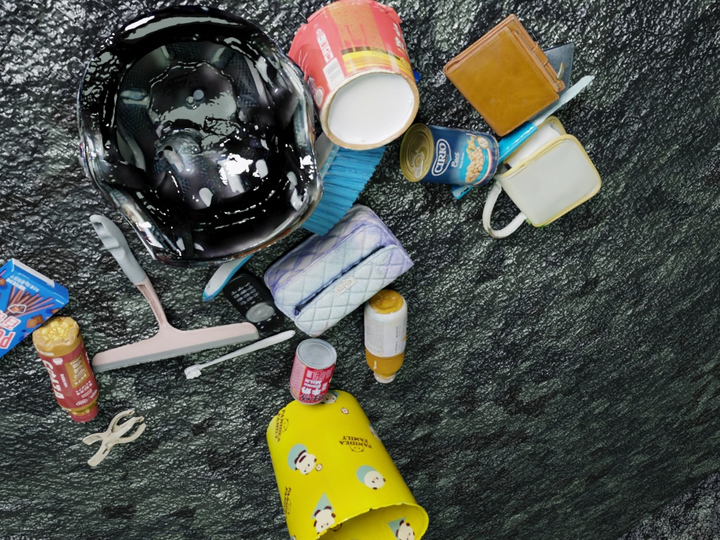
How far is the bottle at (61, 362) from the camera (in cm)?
93.8
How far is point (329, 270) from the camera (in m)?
0.948
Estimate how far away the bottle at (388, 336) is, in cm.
113.0
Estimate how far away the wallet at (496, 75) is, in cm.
86.6
